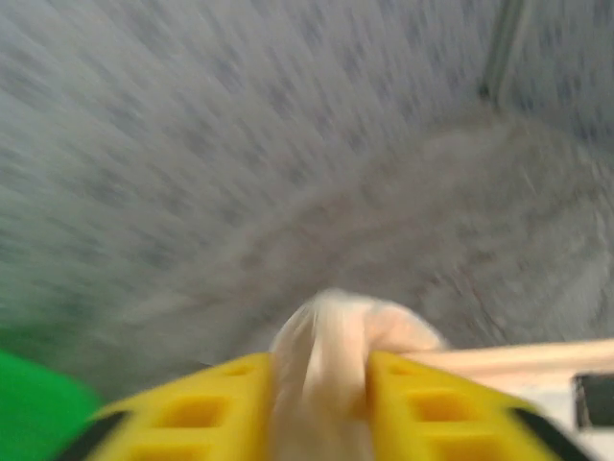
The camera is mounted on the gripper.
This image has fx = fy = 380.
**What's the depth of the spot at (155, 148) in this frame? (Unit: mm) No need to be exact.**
415 millimeters

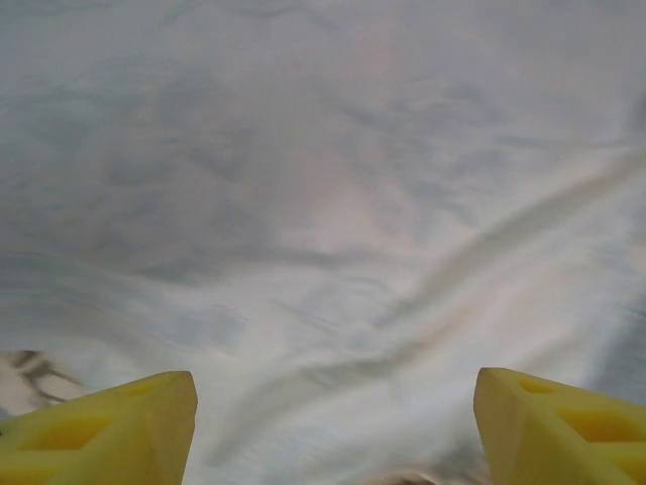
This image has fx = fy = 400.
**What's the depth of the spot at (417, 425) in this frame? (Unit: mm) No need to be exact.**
232 millimeters

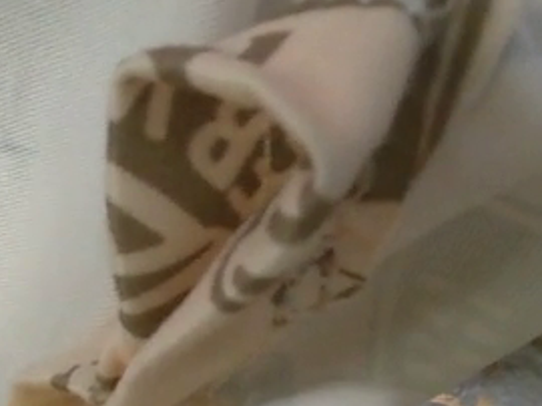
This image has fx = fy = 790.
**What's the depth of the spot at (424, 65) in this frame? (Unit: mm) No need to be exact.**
64 millimeters

